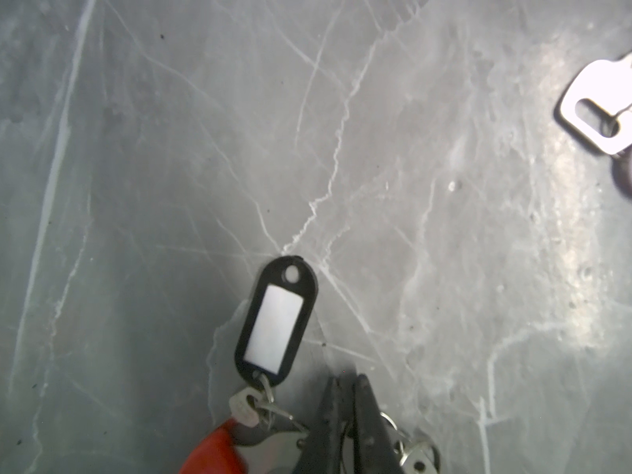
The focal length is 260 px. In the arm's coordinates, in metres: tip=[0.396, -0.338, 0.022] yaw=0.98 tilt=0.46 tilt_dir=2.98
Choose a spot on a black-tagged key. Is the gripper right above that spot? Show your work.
Black-tagged key: at (244, 406)
Spot straight below the gripper: (347, 393)
Gap right in the picture ≈ -0.042 m
Gap up in the picture ≈ -0.013 m
Picture right, in the arm's axes = (cos(yaw), sin(yaw)) = (cos(0.98), sin(0.98)) = (0.557, 0.830)
Picture up, in the arm's axes = (-sin(yaw), cos(yaw)) = (-0.830, 0.557)
Move = gap right × picture right + gap up × picture up = -0.042 × (0.557, 0.830) + (-0.013) × (-0.830, 0.557) = (-0.013, -0.042) m
Target = tip + move = (0.396, -0.338) + (-0.013, -0.042) = (0.383, -0.380) m
Length of the move = √((-0.013)² + (-0.042)²) = 0.044 m
Lined up (within 0.02 m)? 0.044 ≥ 0.02, so no
